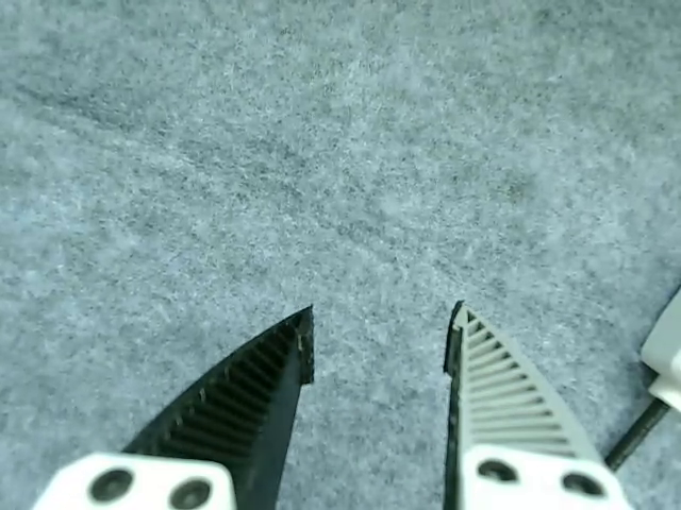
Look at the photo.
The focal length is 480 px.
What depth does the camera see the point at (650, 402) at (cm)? The point at (650, 402) sits about 16.4 centimetres away.
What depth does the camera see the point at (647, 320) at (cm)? The point at (647, 320) sits about 16.3 centimetres away.
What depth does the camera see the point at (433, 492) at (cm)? The point at (433, 492) sits about 15.7 centimetres away.
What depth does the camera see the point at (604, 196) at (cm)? The point at (604, 196) sits about 16.2 centimetres away.
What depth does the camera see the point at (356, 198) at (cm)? The point at (356, 198) sits about 15.4 centimetres away.
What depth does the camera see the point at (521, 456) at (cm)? The point at (521, 456) sits about 7.6 centimetres away.
